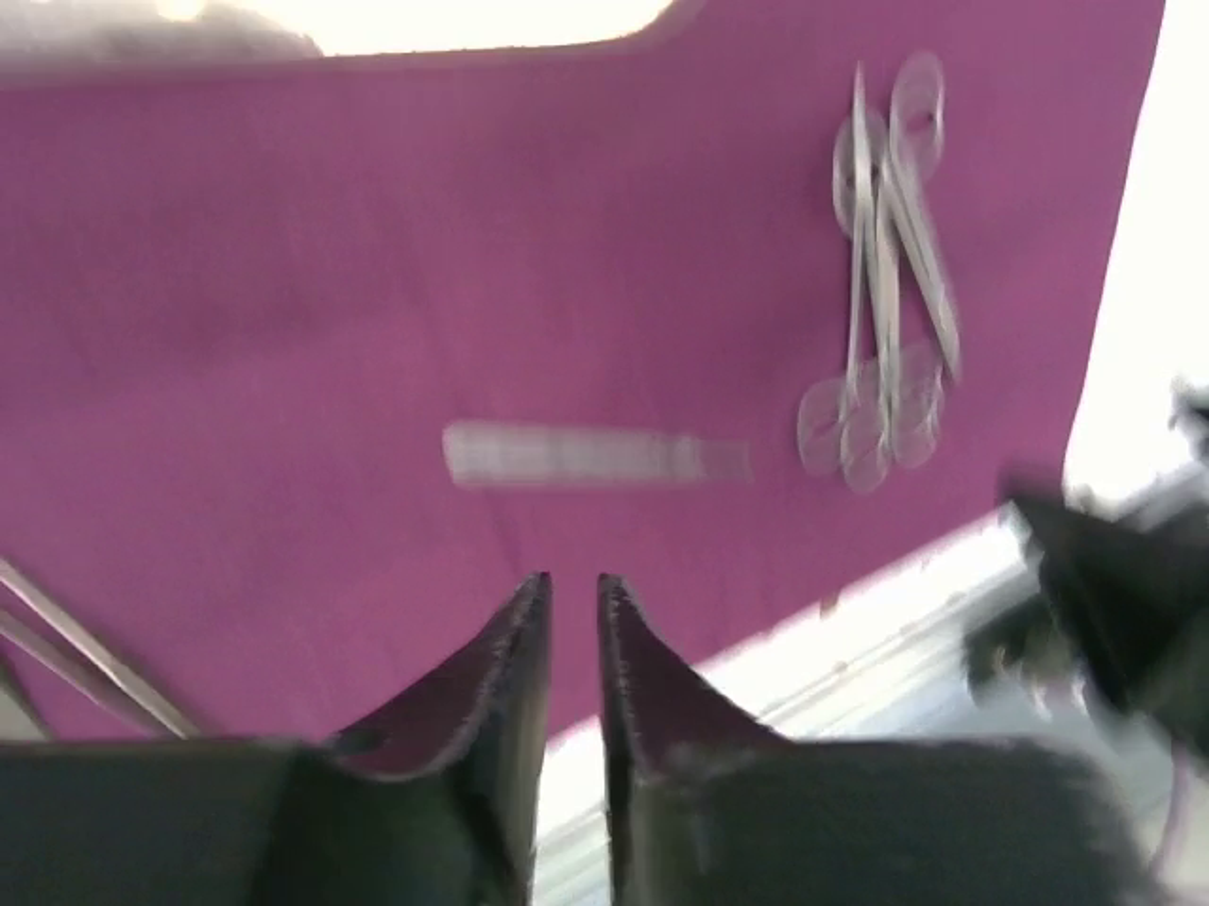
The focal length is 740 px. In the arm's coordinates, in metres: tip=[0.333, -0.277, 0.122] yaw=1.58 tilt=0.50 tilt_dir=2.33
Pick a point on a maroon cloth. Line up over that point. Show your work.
Maroon cloth: pixel (271, 274)
Spot straight below the gripper: (461, 384)
Offset right in the picture ≈ -0.049 m
Offset up in the picture ≈ 0.040 m
Picture right, in the arm's axes = (cos(yaw), sin(yaw)) = (cos(1.58), sin(1.58)) = (-0.009, 1.000)
Picture up, in the arm's axes = (-sin(yaw), cos(yaw)) = (-1.000, -0.009)
Move = offset right · picture right + offset up · picture up = -0.049 · (-0.009, 1.000) + 0.040 · (-1.000, -0.009) = (-0.040, -0.049) m
New position = tip + move = (0.333, -0.277) + (-0.040, -0.049) = (0.293, -0.326) m
Length of the move = √((-0.040)² + (-0.049)²) = 0.063 m
Lined up before moving (within 0.02 m)? 0.063 ≥ 0.02, so no
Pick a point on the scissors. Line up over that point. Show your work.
Scissors: pixel (102, 678)
Spot straight below the gripper: (461, 384)
Offset right in the picture ≈ -0.124 m
Offset up in the picture ≈ -0.083 m
Picture right, in the arm's axes = (cos(yaw), sin(yaw)) = (cos(1.58), sin(1.58)) = (-0.009, 1.000)
Picture up, in the arm's axes = (-sin(yaw), cos(yaw)) = (-1.000, -0.009)
Move = offset right · picture right + offset up · picture up = -0.124 · (-0.009, 1.000) + (-0.083) · (-1.000, -0.009) = (0.084, -0.123) m
New position = tip + move = (0.333, -0.277) + (0.084, -0.123) = (0.417, -0.400) m
Length of the move = √(0.084² + (-0.123)²) = 0.149 m
Lined up before moving (within 0.02 m)? 0.149 ≥ 0.02, so no
